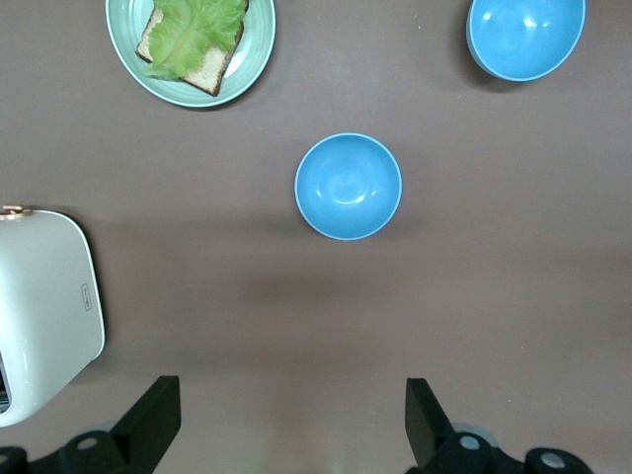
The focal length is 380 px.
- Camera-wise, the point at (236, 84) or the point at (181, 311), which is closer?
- The point at (236, 84).
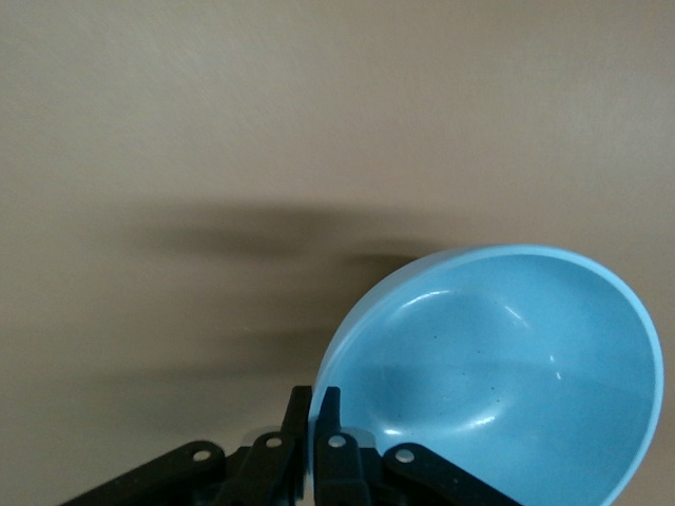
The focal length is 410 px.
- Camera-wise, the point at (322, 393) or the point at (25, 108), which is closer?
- The point at (322, 393).
